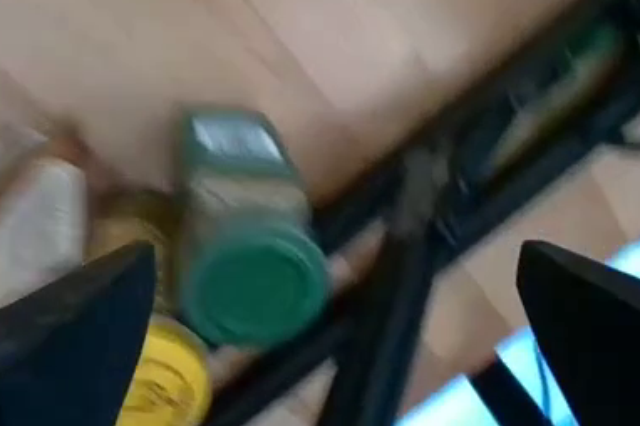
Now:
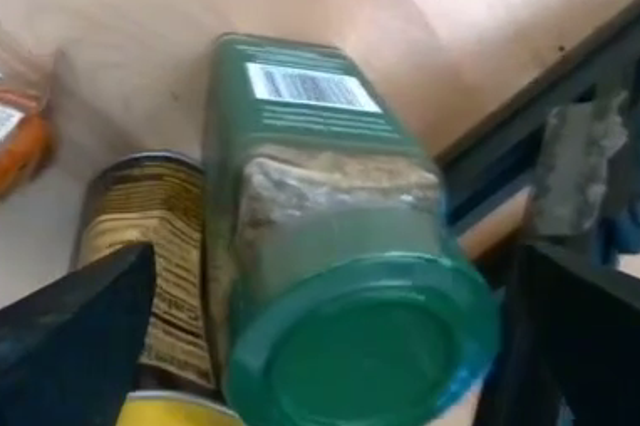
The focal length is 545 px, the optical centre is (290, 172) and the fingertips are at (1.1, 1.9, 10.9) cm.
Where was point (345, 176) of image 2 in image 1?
[250, 190]
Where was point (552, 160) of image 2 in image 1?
[404, 189]
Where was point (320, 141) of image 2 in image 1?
[238, 172]
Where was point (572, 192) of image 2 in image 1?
[414, 207]
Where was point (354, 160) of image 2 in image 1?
[256, 182]
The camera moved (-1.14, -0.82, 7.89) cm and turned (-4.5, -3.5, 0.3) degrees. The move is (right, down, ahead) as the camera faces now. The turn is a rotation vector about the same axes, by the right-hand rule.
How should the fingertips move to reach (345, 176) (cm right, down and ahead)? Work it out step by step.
Match in image 1: (250, 190)
Lens distortion: small
Corrected for the turn = (250, 190) rotated by (4.5, 3.5, -0.3) degrees = (283, 147)
Shift in x = 283 - 345 = -62 px
Pixels from centre = 283 - 290 = -7 px
Depth = (focal length * move right - pixels from centre * move ahead) / shift = (545 * (-1.14) - (-7) * 7.89) / (-62) = (-621.3 - (-55.23)) / (-62) = -566.07 / (-62) = 9.1 cm
Right of the camera = (x - centre x) * depth / focal length = (345 - 290) * 9.1 / 545 = 0.9 cm
Down from the camera = (y - centre y) * depth / focal length = (176 - 172) * 9.1 / 545 = 0.1 cm
Offset = (right, down, depth) - fingertips = (0.9, 0.1, 9.1) - (1.1, 1.9, 10.9) = (-0.2, -1.8, -1.8) cm
Between the fingers? no
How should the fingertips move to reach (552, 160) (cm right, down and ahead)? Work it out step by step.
Match in image 1: (404, 189)
Lens distortion: small
Corrected for the turn = (404, 189) rotated by (4.5, 3.5, -0.3) degrees = (439, 145)
Shift in x = 439 - 552 = -113 px
Pixels from centre = 439 - 290 = 149 px
Depth = (focal length * move right - pixels from centre * move ahead) / shift = (545 * (-1.14) - 149 * 7.89) / (-113) = (-621.3 - 1175.61) / (-113) = -1796.91 / (-113) = 15.9 cm
Right of the camera = (x - centre x) * depth / focal length = (552 - 290) * 15.9 / 545 = 7.6 cm
Down from the camera = (y - centre y) * depth / focal length = (160 - 172) * 15.9 / 545 = -0.4 cm
Offset = (right, down, depth) - fingertips = (7.6, -0.4, 15.9) - (1.1, 1.9, 10.9) = (6.5, -2.3, 5.0) cm
Between the fingers? no
